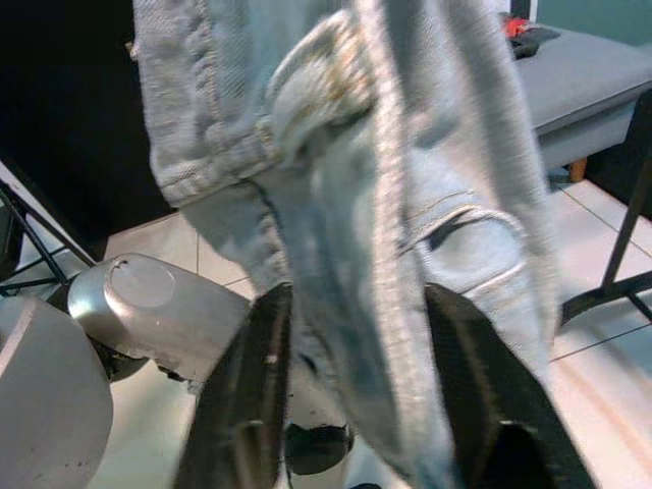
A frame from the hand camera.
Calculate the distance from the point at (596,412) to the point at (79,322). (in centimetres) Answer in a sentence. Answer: The point at (596,412) and the point at (79,322) are 87 centimetres apart.
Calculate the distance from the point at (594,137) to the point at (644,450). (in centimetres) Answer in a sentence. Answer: The point at (594,137) and the point at (644,450) are 63 centimetres apart.
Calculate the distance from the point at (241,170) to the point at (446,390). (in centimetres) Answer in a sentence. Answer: The point at (241,170) and the point at (446,390) are 10 centimetres apart.
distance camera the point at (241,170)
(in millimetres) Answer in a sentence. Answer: Measured from the camera, the point at (241,170) is 150 millimetres away.
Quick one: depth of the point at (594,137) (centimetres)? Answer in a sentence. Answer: From the viewpoint of this photo, the point at (594,137) is 90 centimetres away.
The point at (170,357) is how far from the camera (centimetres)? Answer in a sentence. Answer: The depth of the point at (170,357) is 33 centimetres.
